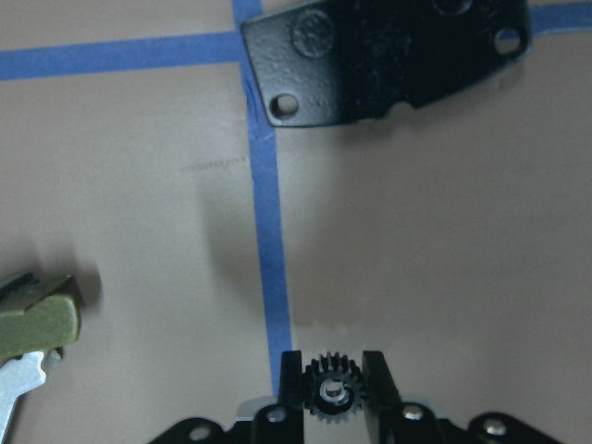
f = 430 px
<question>The spot at (x=349, y=424) is how far from the camera?</question>
<answer>0.192m</answer>
<question>I'd like to know the distance between the spot at (x=349, y=424) and the spot at (x=487, y=35).</question>
<answer>0.165m</answer>
<question>Give me the depth of the spot at (x=16, y=189).</question>
<answer>0.162m</answer>
<question>the camera and the spot at (x=448, y=304) less than 0.31m apart?</question>
<answer>yep</answer>
